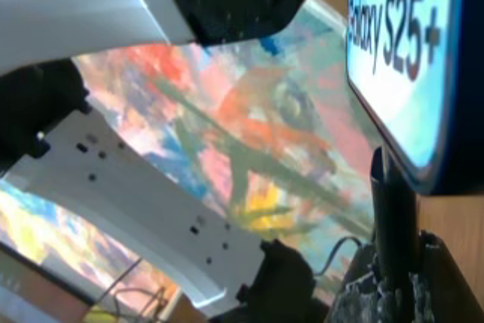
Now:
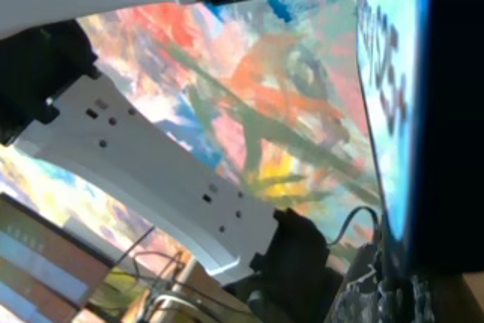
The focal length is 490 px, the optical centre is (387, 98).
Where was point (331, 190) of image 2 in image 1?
[318, 222]
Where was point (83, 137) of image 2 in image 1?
[73, 171]
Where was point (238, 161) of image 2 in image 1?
[224, 193]
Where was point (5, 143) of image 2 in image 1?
out of view
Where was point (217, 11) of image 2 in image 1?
[206, 48]
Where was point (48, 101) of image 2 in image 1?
[40, 136]
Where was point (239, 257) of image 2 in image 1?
[226, 289]
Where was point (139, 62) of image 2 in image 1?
[125, 95]
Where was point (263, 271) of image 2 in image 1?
[249, 303]
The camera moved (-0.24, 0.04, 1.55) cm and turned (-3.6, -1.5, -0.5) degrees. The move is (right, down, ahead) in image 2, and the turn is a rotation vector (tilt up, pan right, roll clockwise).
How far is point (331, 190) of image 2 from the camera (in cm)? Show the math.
In image 1: (318, 222)
Lens distortion: small
Corrected for the turn = (318, 222) rotated by (3.6, 1.5, 0.5) degrees = (331, 189)
Parallax in y = 189 - 190 = -1 px, too small to triangulate
Depth by eye ≈ 129.8 cm
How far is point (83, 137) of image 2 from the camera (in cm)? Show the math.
In image 1: (73, 171)
Lens distortion: small
Corrected for the turn = (73, 171) rotated by (3.6, 1.5, 0.5) degrees = (92, 136)
Parallax in x = 92 - 83 = 9 px, too small to triangulate
Depth by eye ≈ 33.6 cm
